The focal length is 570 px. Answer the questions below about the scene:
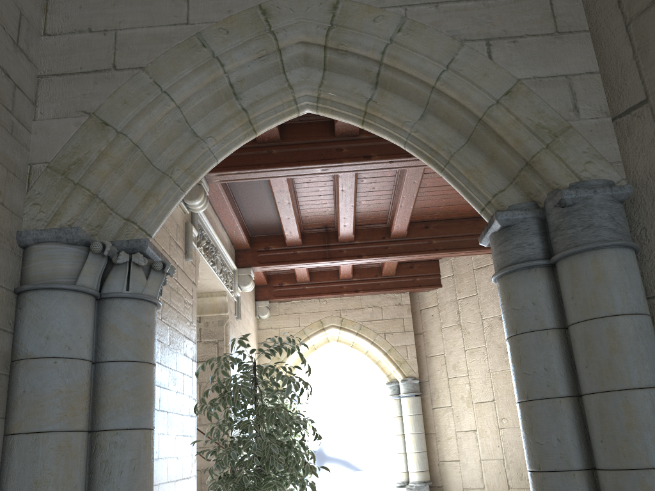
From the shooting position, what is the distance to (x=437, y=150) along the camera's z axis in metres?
2.23

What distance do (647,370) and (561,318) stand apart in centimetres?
32

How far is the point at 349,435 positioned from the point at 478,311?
3231 millimetres

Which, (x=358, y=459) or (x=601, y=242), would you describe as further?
(x=358, y=459)

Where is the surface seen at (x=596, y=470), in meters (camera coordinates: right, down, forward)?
(0.86, 0.64, 1.81)

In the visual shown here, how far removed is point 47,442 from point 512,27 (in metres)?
2.20

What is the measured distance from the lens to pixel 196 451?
165 inches

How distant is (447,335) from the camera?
755cm

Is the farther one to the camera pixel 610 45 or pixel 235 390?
pixel 235 390

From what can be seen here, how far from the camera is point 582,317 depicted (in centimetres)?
187

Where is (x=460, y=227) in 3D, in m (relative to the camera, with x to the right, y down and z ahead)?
(1.51, -0.50, 6.40)

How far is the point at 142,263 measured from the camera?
206 centimetres

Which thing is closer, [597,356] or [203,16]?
[597,356]

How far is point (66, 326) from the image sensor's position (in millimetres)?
1881

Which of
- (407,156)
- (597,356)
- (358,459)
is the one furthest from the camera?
(358,459)

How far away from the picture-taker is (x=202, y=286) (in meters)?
5.53

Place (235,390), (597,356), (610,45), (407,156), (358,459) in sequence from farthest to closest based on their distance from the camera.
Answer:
(358,459), (407,156), (235,390), (610,45), (597,356)

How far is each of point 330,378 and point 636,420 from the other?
7846 millimetres

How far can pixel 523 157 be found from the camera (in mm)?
2081

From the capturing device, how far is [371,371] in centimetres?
941

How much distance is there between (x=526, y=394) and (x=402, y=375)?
5654mm

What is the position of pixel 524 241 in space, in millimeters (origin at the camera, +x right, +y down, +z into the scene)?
(716, -109, 2063)

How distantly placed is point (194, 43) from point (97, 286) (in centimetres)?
101
